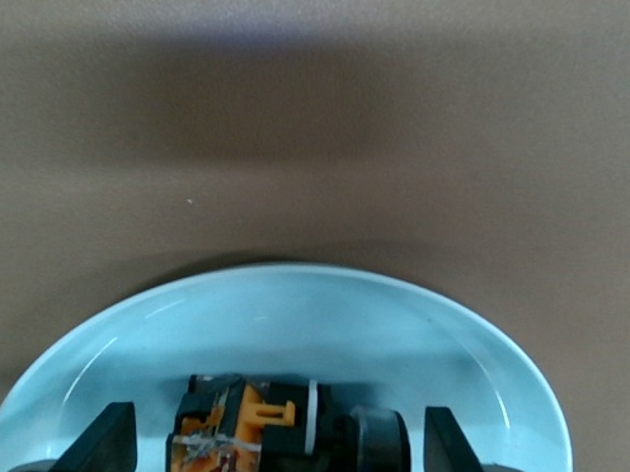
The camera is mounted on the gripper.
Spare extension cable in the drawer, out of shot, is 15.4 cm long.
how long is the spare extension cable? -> 15.4 cm
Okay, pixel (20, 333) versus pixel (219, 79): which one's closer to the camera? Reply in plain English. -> In the depth comparison of pixel (20, 333) and pixel (219, 79), the closer one is pixel (219, 79).
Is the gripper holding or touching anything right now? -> The black and orange part sits between the fingers, but there's a visible gap on each side, so it doesn't look gripped.
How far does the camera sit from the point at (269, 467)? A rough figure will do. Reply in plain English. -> Seen from the camera, the point at (269, 467) lies at a depth of 13 cm.
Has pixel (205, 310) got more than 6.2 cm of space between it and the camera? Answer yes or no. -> yes
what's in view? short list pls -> light blue dish, black and orange part, dark gripper fingers, brown surface
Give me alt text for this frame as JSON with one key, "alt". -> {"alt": "Wrist camera view of a black and orange mechanical part over a light blue dish on a brown surface"}
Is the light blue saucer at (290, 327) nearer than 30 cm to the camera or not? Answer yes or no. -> yes
